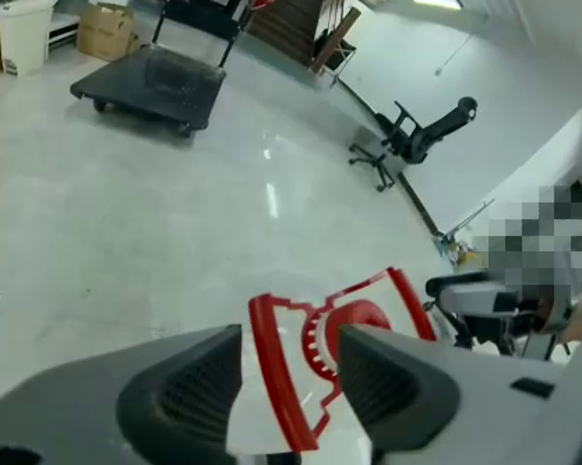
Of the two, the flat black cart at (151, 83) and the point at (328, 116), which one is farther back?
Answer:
The point at (328, 116).
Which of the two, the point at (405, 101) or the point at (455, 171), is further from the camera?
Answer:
The point at (405, 101).
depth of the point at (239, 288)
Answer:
~2.2 ft.
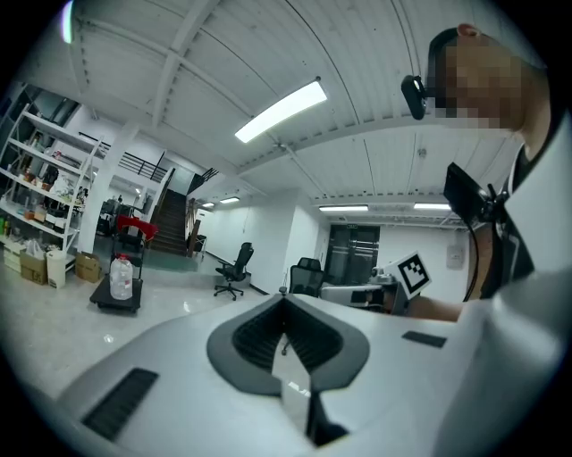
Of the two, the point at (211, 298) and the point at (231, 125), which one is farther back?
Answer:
The point at (211, 298).
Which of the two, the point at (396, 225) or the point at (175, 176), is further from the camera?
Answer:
The point at (175, 176).
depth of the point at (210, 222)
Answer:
~20.1 ft.
